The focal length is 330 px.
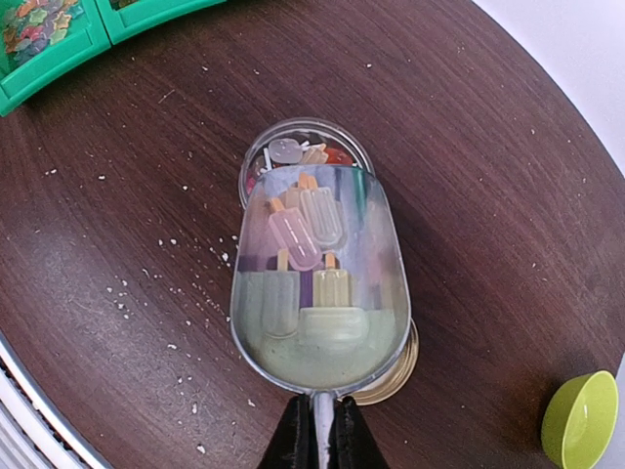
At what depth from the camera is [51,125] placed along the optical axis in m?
0.220

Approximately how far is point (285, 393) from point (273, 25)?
0.335m

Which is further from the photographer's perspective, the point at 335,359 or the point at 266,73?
the point at 266,73

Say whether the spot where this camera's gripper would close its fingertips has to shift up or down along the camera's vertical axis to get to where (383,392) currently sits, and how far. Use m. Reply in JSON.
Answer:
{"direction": "down", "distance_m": 0.067}

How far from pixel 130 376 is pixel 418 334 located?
0.731 ft

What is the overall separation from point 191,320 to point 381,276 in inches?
6.30

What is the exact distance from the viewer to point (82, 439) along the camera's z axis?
0.567 ft

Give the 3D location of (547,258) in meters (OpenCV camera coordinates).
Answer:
(0.251, 0.028, 0.301)

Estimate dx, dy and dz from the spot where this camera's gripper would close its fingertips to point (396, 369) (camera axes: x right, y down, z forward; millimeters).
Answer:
(59, 50, 141)

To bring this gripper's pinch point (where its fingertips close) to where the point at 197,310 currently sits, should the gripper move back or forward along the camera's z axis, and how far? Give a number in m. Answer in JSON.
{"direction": "forward", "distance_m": 0.127}

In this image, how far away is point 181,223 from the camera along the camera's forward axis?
23.0cm

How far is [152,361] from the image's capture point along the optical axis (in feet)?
0.664

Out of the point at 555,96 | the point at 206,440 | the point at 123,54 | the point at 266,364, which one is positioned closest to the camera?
the point at 266,364

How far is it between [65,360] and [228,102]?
24.6 cm

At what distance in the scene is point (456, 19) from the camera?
36.7cm

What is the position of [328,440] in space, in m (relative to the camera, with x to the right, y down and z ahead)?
(0.003, 0.050, 0.070)

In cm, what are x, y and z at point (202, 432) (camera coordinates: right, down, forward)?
(-8.2, 14.3, 19.8)

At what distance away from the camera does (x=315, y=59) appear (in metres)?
0.291

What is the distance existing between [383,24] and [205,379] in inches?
15.52

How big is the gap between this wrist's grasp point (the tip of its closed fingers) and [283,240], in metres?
0.058

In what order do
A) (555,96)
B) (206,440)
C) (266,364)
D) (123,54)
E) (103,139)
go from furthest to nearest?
(555,96) > (123,54) > (103,139) > (206,440) > (266,364)

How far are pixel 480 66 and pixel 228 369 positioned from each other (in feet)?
1.411

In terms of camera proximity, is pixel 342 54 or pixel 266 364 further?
pixel 342 54

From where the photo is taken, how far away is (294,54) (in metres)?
0.287

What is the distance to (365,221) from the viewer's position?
0.404 ft

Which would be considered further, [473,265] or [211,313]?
[473,265]

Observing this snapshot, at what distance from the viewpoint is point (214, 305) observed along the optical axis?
222mm
